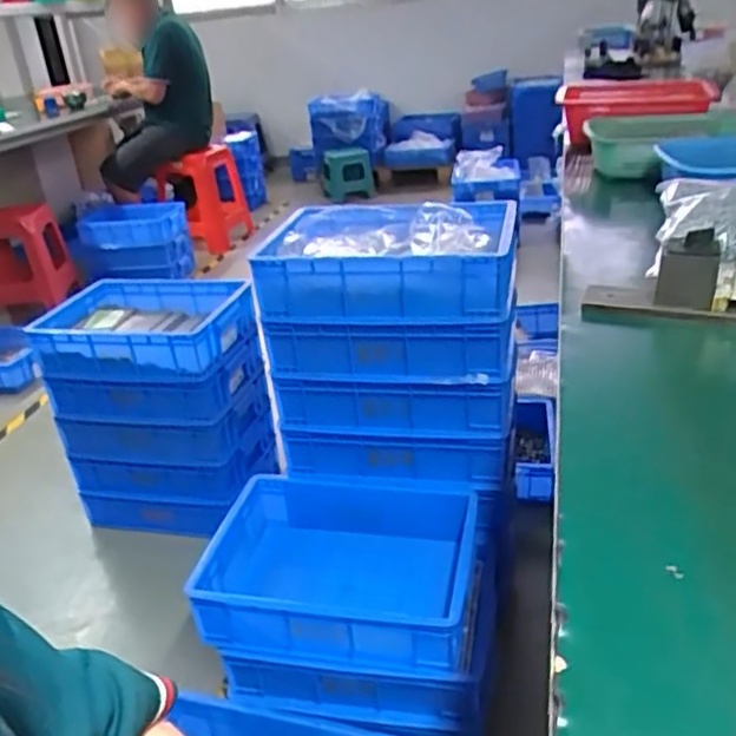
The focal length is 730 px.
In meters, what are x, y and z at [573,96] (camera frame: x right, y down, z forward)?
(0.400, -0.529, 1.424)

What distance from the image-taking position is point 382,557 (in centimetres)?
130.3

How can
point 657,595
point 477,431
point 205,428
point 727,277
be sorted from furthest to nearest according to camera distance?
point 205,428 > point 477,431 > point 727,277 > point 657,595

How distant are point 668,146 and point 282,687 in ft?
3.24

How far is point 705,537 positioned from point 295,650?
0.75 metres

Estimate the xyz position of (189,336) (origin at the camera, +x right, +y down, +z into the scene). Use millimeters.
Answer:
(-348, -61, 1424)

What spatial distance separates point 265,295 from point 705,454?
2.465ft

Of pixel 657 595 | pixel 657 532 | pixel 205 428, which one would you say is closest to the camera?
pixel 657 595

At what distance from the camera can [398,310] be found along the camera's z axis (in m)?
1.12

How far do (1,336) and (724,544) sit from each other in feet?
8.29

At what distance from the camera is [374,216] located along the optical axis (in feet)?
4.42

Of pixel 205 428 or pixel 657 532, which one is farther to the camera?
pixel 205 428

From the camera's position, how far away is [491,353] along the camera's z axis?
1120 mm

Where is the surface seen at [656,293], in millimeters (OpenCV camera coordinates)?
(288, -75, 732)

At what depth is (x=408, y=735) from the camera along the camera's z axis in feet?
3.57

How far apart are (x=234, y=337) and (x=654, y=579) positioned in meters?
1.25

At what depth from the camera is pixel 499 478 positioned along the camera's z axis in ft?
3.96

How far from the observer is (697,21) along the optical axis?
2.25 m

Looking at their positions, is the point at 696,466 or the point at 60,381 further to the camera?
the point at 60,381

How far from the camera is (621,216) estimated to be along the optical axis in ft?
3.70

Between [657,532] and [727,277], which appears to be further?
[727,277]

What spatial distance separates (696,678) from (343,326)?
0.83 metres

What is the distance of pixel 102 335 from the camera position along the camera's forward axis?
146.0cm
